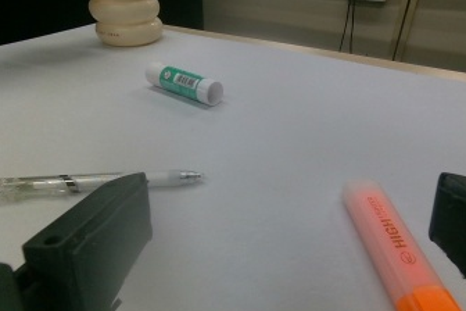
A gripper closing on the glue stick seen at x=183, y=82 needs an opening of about 26 mm.
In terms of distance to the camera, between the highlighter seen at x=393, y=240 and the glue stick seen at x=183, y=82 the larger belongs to the glue stick.
